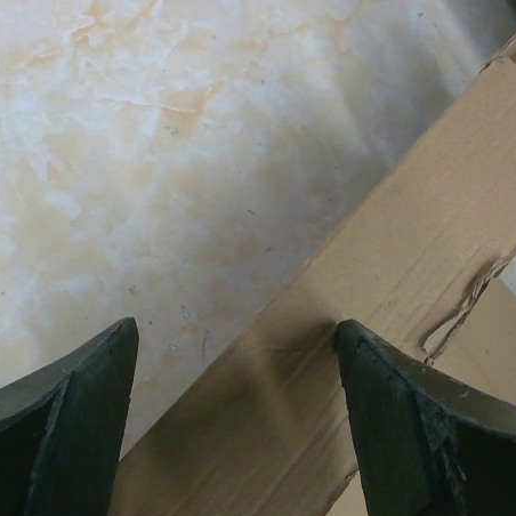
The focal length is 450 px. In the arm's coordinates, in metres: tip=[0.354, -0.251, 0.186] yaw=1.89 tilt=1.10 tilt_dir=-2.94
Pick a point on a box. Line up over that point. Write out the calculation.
Box: at (248, 461)
Where the gripper would land: (241, 332)
Error right in the picture ≈ 0.003 m
Error up in the picture ≈ -0.042 m
Picture right, in the arm's axes = (cos(yaw), sin(yaw)) = (cos(1.89), sin(1.89)) = (-0.314, 0.949)
Picture up, in the arm's axes = (-sin(yaw), cos(yaw)) = (-0.949, -0.314)
Move = error right × picture right + error up × picture up = 0.003 × (-0.314, 0.949) + (-0.042) × (-0.949, -0.314) = (0.039, 0.016) m
Goal = tip + move = (0.354, -0.251) + (0.039, 0.016) = (0.393, -0.235) m
Distance to move = √(0.039² + 0.016²) = 0.042 m
Already lined up (within 0.02 m)? 0.042 ≥ 0.02, so no
